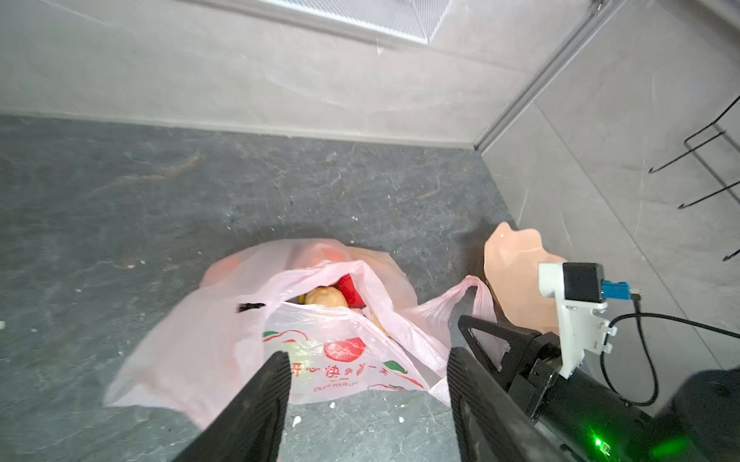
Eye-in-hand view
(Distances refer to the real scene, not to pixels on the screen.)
Input: What distance separates the spot at pixel (x=315, y=398) from the spot at pixel (x=486, y=171)?
Output: 71.7 centimetres
Input: Please identify which of the spot at pixel (x=384, y=72) and the spot at pixel (x=125, y=258) is nearest the camera.
Output: the spot at pixel (x=125, y=258)
Input: Let me know the depth of the spot at pixel (x=315, y=398).
Output: 35.9 centimetres
Input: Is the spot at pixel (x=407, y=128) or is the spot at pixel (x=82, y=350) the farther one from the camera?
Output: the spot at pixel (x=407, y=128)
Input: is the spot at pixel (x=486, y=171) nearer to camera compared to the spot at pixel (x=616, y=68)
(Y/N)
Output: N
Input: Tell me the distance between the spot at pixel (x=407, y=128) and the spot at pixel (x=616, y=68).
Output: 45.9 centimetres
